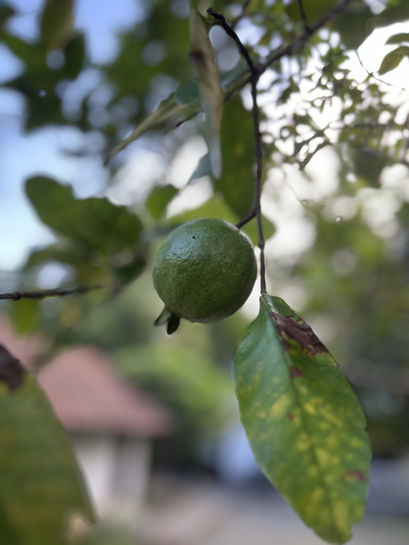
Input: Which sits in front relative to the camera, the green guava fruit at (203, 272) or pixel (33, 183)?
Output: green guava fruit at (203, 272)
Input: Give an estimate of the distance between the green guava fruit at (203, 272) and pixel (309, 419). In cm, please.
Output: 7.8
Input: Let me know the depth of pixel (339, 90). In cm, please.
Output: 28.9
Input: I want to know how far pixel (338, 56) is from the camera. In cm, please.
Output: 29.2
Input: Tell me how far into the scene pixel (309, 419) sits, measured from the camera. In cm, please.
Output: 19.9
Input: Based on this photo, what's the distance between pixel (338, 56) and pixel (33, 183)? In cm, please.
Output: 18.9
